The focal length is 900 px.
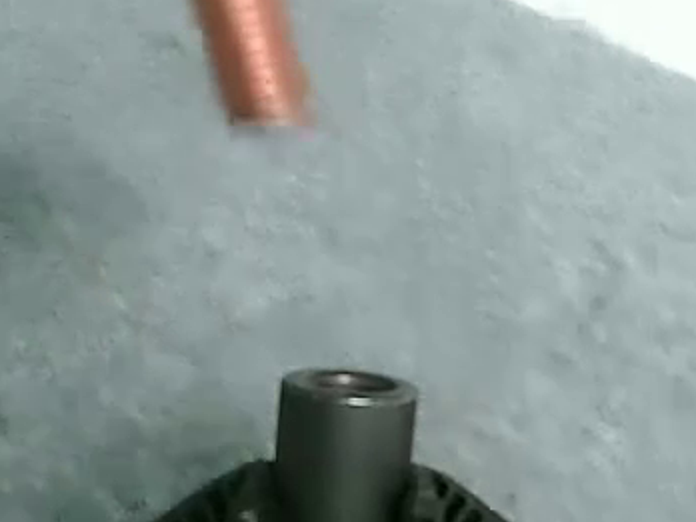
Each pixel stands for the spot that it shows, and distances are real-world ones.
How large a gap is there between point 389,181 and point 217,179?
2.45 inches

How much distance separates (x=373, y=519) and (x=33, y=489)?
125mm

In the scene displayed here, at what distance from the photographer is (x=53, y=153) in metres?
0.315

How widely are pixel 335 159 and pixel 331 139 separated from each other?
1.3 cm

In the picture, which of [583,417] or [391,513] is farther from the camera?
[583,417]

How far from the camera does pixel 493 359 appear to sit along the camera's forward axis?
271 mm

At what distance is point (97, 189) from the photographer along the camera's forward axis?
30.3 centimetres

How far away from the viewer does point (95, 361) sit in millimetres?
248

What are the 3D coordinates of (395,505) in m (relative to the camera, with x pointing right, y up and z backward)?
(0.006, -0.034, -0.123)

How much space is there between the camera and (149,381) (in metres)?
0.246

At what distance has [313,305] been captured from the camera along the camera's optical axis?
27.7cm

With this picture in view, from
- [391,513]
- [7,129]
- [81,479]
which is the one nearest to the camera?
[391,513]

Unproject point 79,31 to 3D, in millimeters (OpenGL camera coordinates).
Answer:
(-108, 92, -377)

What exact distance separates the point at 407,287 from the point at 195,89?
0.128 m

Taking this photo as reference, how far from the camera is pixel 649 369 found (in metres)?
0.278

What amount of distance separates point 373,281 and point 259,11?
0.654 feet

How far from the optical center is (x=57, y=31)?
14.74 inches

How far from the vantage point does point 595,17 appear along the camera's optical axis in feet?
1.467

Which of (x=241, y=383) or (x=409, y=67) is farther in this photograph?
(x=409, y=67)

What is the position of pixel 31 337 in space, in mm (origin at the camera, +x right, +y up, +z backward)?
(-87, -21, -251)

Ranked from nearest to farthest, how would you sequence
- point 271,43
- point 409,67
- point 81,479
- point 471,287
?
point 271,43
point 81,479
point 471,287
point 409,67

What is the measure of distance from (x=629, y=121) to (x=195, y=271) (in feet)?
0.695
